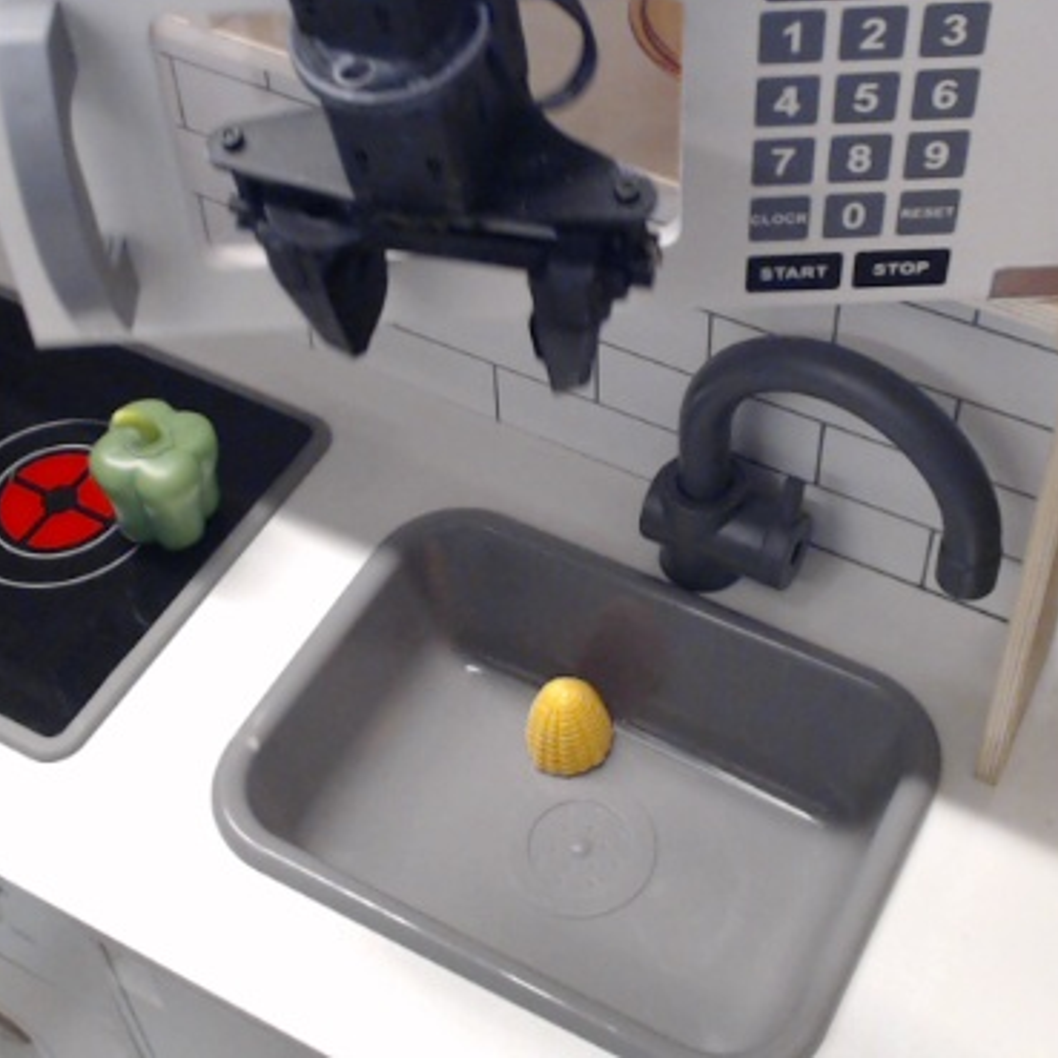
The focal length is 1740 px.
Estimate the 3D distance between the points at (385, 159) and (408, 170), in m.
0.005
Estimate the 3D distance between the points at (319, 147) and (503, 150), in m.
0.04
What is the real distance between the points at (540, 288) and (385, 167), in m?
0.04
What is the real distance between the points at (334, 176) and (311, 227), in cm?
2.0
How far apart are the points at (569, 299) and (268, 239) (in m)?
0.07
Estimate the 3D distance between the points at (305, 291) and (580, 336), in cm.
6.8
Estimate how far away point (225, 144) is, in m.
0.40
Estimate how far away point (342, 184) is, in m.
0.39
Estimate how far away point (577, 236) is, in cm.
38.6
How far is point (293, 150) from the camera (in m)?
0.39
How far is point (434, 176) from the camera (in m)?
0.37
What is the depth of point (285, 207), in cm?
40.3
